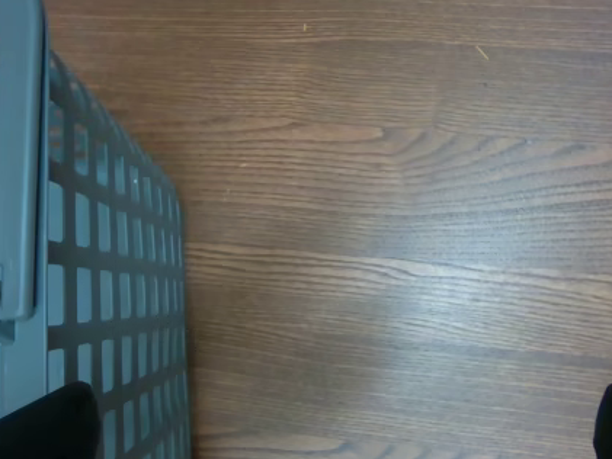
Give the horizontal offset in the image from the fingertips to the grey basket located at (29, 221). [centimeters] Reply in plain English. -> Centering the tool tip on the grey basket located at (29, 221) calls for a sideways translation of 10.9 centimeters left.
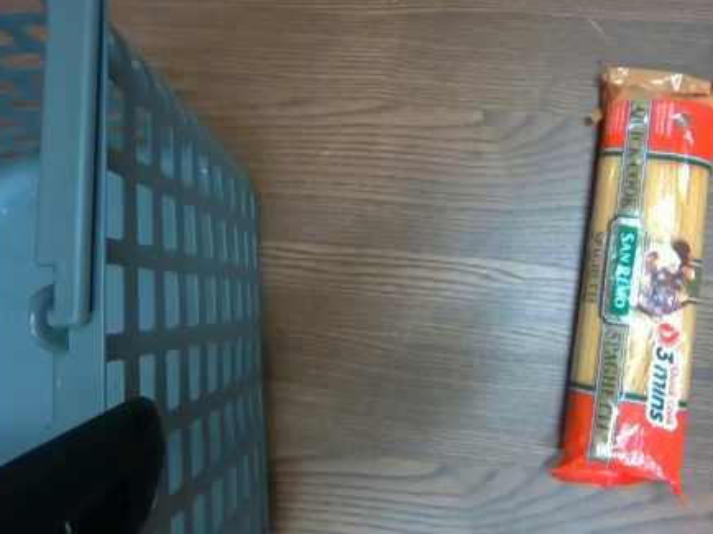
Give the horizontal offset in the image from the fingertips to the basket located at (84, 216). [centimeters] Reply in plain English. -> Centering the tool tip on the basket located at (84, 216) calls for a sideways translation of 10.9 centimeters left.
